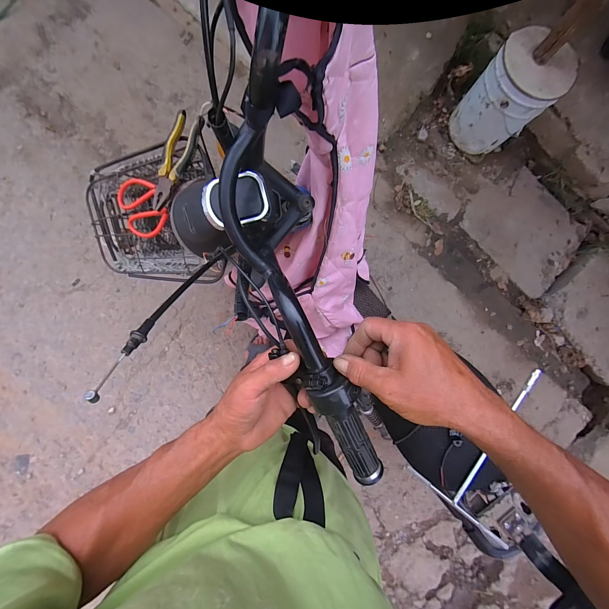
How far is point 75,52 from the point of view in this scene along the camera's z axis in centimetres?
133.8

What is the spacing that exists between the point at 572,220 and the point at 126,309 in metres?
2.324

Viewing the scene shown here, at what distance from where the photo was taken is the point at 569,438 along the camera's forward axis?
1579mm

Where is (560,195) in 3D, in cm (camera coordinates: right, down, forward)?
(139.5, -59.2, 155.3)

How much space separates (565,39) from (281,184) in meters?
1.358

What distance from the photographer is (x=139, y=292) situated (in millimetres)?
1269

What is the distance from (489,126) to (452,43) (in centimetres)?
47.8

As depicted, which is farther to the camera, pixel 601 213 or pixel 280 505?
pixel 601 213

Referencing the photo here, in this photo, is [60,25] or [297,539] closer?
[297,539]

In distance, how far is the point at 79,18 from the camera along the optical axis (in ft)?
4.449

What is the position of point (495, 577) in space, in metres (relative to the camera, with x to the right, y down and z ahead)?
(1.022, 1.463, 1.526)

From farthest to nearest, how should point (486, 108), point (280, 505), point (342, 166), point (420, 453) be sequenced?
point (486, 108) > point (420, 453) > point (342, 166) > point (280, 505)

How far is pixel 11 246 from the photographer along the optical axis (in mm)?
1236

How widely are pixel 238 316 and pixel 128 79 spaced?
166.7 centimetres

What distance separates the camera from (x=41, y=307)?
3.992 feet

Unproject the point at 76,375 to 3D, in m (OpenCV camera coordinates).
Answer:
(-0.973, 0.305, 1.214)

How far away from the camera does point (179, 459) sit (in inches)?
11.77

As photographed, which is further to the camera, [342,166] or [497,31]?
[497,31]

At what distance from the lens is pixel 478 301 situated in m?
1.453

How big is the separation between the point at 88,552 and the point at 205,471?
0.378 feet

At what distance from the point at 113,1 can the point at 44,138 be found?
2.518ft

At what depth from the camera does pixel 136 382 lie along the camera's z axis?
1.264 metres

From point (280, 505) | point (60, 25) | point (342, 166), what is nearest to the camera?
point (280, 505)
